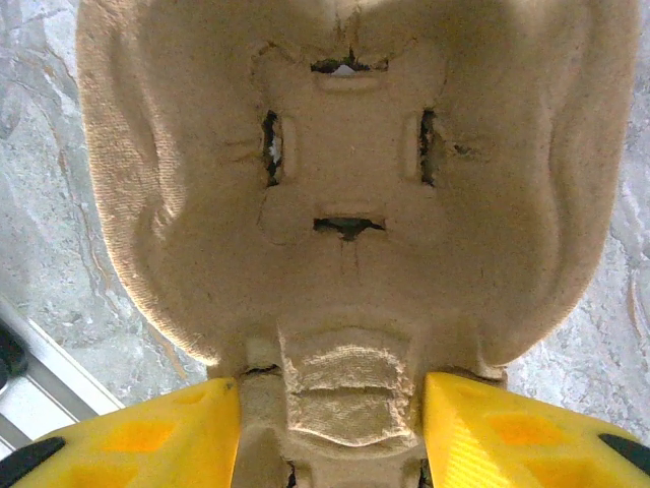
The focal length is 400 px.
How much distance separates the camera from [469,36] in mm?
94

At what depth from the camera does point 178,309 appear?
0.085m

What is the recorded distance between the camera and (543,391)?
0.161 meters

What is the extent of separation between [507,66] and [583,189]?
0.031m

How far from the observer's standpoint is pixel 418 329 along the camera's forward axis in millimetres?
85

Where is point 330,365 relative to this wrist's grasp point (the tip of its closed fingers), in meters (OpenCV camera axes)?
(0.000, -0.010, -0.009)

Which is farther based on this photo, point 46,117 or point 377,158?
point 46,117

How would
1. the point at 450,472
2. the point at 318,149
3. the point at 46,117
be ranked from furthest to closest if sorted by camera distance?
the point at 46,117, the point at 318,149, the point at 450,472

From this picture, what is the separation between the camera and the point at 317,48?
0.105 meters

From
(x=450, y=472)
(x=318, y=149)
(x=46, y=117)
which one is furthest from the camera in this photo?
(x=46, y=117)

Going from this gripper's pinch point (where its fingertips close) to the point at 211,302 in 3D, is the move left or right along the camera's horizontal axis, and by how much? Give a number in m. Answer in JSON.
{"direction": "left", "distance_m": 0.027}

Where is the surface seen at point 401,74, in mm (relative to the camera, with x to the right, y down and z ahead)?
(21, -47, 110)

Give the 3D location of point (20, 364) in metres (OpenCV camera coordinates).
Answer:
(-0.124, 0.049, 0.159)

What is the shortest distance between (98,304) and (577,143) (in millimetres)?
167

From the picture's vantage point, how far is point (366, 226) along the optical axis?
12.1 cm

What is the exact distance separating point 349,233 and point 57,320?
0.413 ft

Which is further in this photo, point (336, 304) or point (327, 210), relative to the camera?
point (327, 210)

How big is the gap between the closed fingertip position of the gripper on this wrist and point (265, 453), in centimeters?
3.6

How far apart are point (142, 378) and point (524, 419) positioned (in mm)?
145

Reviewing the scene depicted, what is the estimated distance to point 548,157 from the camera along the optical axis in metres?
0.078

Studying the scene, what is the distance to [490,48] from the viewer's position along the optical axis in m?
0.090

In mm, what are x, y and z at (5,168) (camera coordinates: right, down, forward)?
(-121, -29, 148)

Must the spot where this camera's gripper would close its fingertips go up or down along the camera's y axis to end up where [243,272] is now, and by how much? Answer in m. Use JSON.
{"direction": "up", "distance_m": 0.028}

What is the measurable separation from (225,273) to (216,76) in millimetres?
47

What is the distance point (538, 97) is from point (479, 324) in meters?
0.049

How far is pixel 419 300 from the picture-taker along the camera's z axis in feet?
0.300
